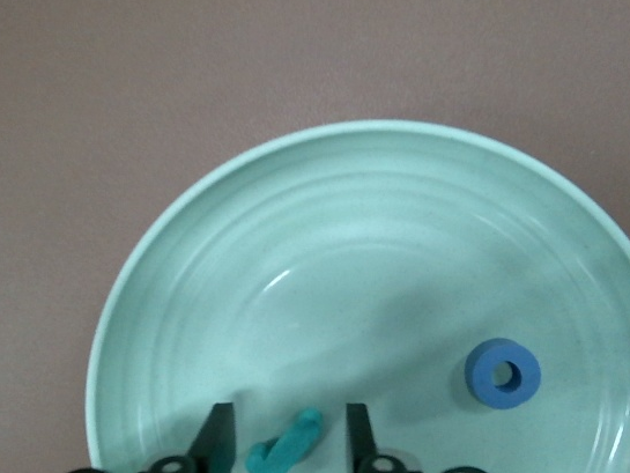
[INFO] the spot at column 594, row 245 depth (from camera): 14.2 centimeters.
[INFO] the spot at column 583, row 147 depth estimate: 16.4 centimeters.
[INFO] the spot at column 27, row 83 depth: 17.3 centimeters.
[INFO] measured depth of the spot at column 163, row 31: 17.0 centimeters.
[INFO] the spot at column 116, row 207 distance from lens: 17.3 centimeters.
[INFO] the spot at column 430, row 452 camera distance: 16.4 centimeters.
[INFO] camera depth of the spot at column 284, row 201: 15.9 centimeters.
